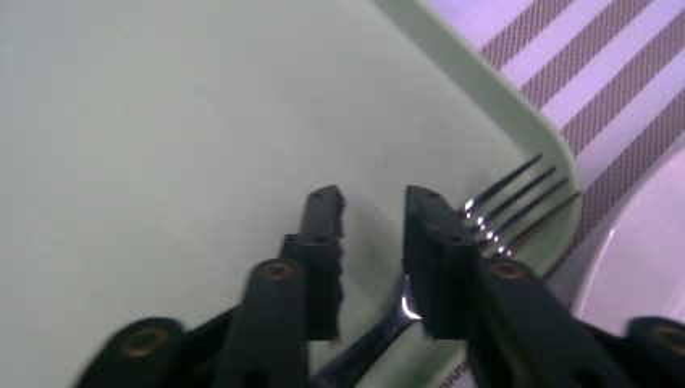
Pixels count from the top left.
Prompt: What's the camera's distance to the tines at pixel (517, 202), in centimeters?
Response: Its depth is about 13.0cm.

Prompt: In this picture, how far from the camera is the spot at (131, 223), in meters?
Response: Maybe 0.125m.

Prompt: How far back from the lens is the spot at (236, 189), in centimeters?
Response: It's 12.9cm away.

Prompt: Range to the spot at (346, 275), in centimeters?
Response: Estimated at 12.5cm.

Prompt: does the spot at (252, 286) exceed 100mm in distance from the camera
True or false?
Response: false

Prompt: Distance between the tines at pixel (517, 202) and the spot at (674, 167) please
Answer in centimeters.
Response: Close to 4.4cm.

